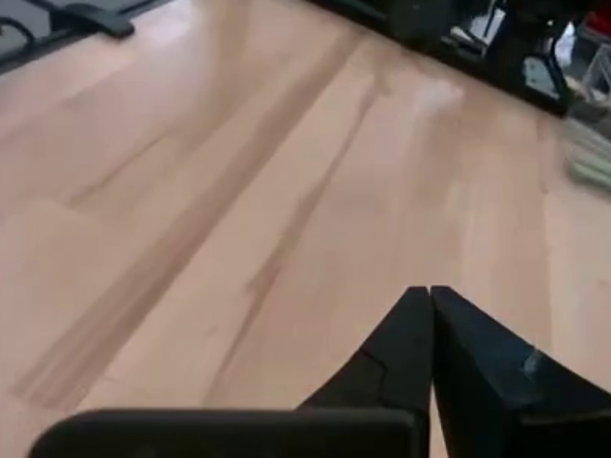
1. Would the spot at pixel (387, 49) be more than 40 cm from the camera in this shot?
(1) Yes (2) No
1
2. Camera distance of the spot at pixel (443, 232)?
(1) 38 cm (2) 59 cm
1
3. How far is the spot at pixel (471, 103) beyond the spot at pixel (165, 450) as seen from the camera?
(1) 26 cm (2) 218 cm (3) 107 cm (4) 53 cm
4
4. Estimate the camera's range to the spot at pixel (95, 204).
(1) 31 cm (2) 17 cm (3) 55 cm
1
